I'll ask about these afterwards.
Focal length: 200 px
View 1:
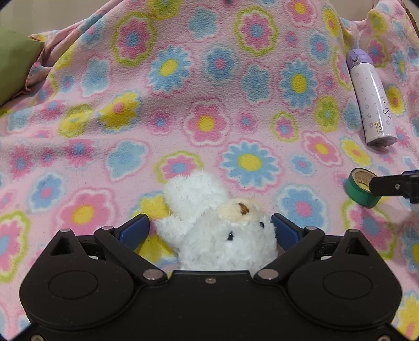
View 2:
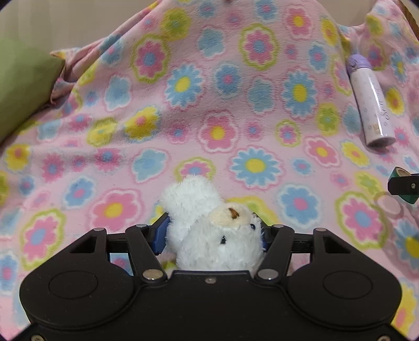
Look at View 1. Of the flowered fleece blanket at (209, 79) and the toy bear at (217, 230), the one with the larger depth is the flowered fleece blanket.
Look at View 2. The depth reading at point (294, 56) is 25.8 cm.
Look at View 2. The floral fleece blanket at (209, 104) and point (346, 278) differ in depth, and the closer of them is point (346, 278).
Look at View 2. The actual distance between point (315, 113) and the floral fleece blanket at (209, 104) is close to 17.4 cm.
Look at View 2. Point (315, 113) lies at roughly 27.8 cm from the camera.
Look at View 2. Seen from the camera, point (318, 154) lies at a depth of 25.1 cm.
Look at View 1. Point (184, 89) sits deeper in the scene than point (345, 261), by 17.4 cm.
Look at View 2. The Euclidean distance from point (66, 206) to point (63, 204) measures 0.6 cm.
